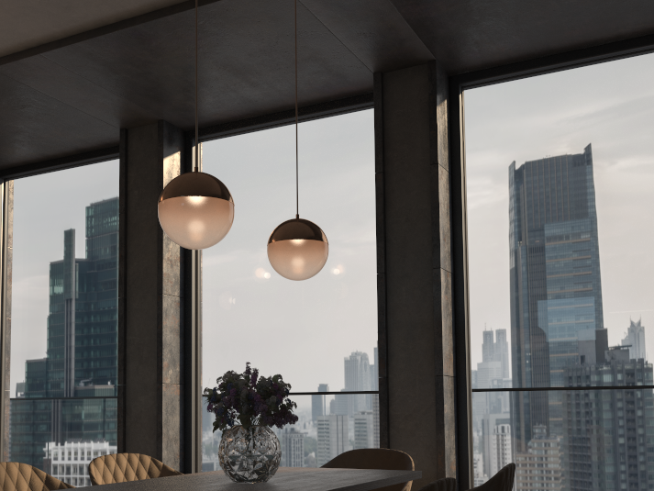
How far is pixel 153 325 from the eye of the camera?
5.41m

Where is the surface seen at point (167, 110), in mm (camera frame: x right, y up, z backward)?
(-1063, 889, -5472)

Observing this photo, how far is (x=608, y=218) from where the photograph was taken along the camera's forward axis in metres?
4.57

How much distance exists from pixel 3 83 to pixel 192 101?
116cm

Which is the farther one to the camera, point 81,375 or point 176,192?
point 81,375

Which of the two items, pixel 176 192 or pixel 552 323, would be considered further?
pixel 552 323

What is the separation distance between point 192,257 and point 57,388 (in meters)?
1.55

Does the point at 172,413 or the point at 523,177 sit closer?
the point at 523,177

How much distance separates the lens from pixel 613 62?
4719 millimetres

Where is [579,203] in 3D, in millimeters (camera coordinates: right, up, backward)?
(1387, 222, -4647)

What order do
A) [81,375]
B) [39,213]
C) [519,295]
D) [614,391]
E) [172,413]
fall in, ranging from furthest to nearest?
[39,213]
[81,375]
[172,413]
[519,295]
[614,391]

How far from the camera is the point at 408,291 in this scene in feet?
15.4

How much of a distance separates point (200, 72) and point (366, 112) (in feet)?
3.58

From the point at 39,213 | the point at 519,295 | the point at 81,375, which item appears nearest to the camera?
the point at 519,295

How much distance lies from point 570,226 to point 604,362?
78cm

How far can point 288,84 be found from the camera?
513 centimetres

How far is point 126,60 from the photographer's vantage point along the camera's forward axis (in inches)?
185

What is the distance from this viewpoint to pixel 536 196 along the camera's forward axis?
4.75 meters

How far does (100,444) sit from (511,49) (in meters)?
3.82

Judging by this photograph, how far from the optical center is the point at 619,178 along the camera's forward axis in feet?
15.0

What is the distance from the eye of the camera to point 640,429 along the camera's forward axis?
169 inches

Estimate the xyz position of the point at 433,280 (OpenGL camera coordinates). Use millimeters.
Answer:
(594, -200, -4606)

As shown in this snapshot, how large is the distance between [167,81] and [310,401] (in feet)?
7.10
